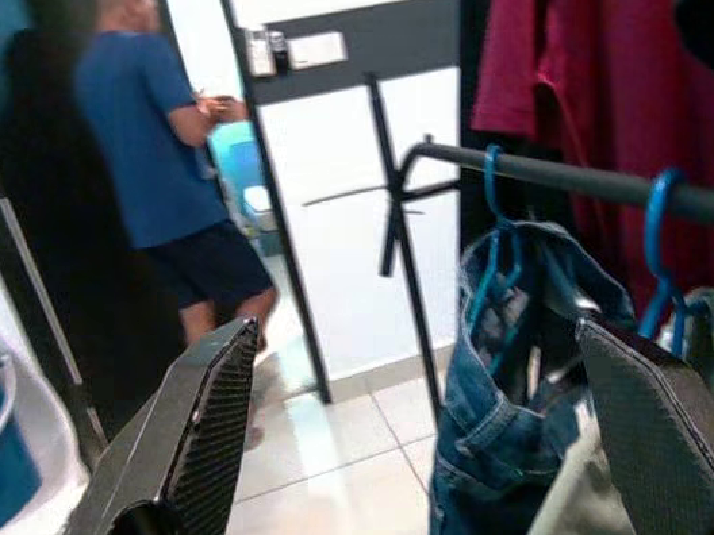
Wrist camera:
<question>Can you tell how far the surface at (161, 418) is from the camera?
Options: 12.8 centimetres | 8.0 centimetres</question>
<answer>8.0 centimetres</answer>
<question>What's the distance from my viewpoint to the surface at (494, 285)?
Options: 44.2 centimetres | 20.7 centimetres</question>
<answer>44.2 centimetres</answer>
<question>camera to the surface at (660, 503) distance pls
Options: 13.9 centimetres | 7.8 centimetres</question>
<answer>7.8 centimetres</answer>
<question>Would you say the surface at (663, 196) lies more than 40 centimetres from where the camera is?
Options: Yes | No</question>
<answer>No</answer>
